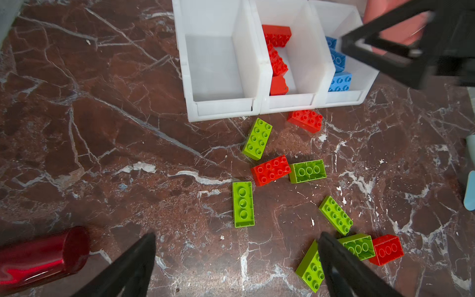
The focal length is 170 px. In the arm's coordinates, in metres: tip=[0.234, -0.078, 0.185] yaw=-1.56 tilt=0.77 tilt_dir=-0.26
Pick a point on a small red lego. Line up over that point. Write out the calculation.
Small red lego: at (305, 119)
Where the gripper would land: (206, 214)
Offset right in the picture ≈ 0.180 m
Offset up in the picture ≈ 0.157 m
Picture right, in the arm's axes = (cos(yaw), sin(yaw)) = (cos(-1.56), sin(-1.56)) = (0.011, -1.000)
Picture up, in the arm's axes = (-sin(yaw), cos(yaw)) = (1.000, 0.011)
Move = offset right * picture right + offset up * picture up = 0.180 * (0.011, -1.000) + 0.157 * (1.000, 0.011) = (0.159, -0.178) m
Target = tip + move = (0.234, -0.078) + (0.159, -0.178) = (0.393, -0.256) m
Length of the move = sqrt(0.159^2 + (-0.178)^2) = 0.239 m
Already lined up (within 0.02 m)? 0.239 >= 0.02, so no
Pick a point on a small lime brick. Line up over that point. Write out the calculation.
Small lime brick: at (256, 142)
Where the gripper would land: (206, 214)
Offset right in the picture ≈ 0.079 m
Offset up in the picture ≈ 0.107 m
Picture right, in the arm's axes = (cos(yaw), sin(yaw)) = (cos(-1.56), sin(-1.56)) = (0.011, -1.000)
Picture up, in the arm's axes = (-sin(yaw), cos(yaw)) = (1.000, 0.011)
Move = offset right * picture right + offset up * picture up = 0.079 * (0.011, -1.000) + 0.107 * (1.000, 0.011) = (0.108, -0.078) m
Target = tip + move = (0.234, -0.078) + (0.108, -0.078) = (0.342, -0.156) m
Length of the move = sqrt(0.108^2 + (-0.078)^2) = 0.133 m
Already lined up (within 0.02 m)? 0.133 >= 0.02, so no
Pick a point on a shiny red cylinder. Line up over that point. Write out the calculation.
Shiny red cylinder: at (60, 256)
Where the gripper would land: (206, 214)
Offset right in the picture ≈ -0.153 m
Offset up in the picture ≈ -0.030 m
Picture right, in the arm's axes = (cos(yaw), sin(yaw)) = (cos(-1.56), sin(-1.56)) = (0.011, -1.000)
Picture up, in the arm's axes = (-sin(yaw), cos(yaw)) = (1.000, 0.011)
Move = offset right * picture right + offset up * picture up = -0.153 * (0.011, -1.000) + (-0.030) * (1.000, 0.011) = (-0.032, 0.153) m
Target = tip + move = (0.234, -0.078) + (-0.032, 0.153) = (0.202, 0.075) m
Length of the move = sqrt((-0.032)^2 + 0.153^2) = 0.156 m
Already lined up (within 0.02 m)? 0.156 >= 0.02, so no
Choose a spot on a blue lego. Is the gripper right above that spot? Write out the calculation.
Blue lego: at (342, 78)
Where the gripper would land: (206, 214)
Offset right in the picture ≈ 0.244 m
Offset up in the picture ≈ 0.227 m
Picture right, in the arm's axes = (cos(yaw), sin(yaw)) = (cos(-1.56), sin(-1.56)) = (0.011, -1.000)
Picture up, in the arm's axes = (-sin(yaw), cos(yaw)) = (1.000, 0.011)
Move = offset right * picture right + offset up * picture up = 0.244 * (0.011, -1.000) + 0.227 * (1.000, 0.011) = (0.230, -0.242) m
Target = tip + move = (0.234, -0.078) + (0.230, -0.242) = (0.464, -0.320) m
Length of the move = sqrt(0.230^2 + (-0.242)^2) = 0.334 m
Lined up (within 0.02 m)? 0.334 >= 0.02, so no
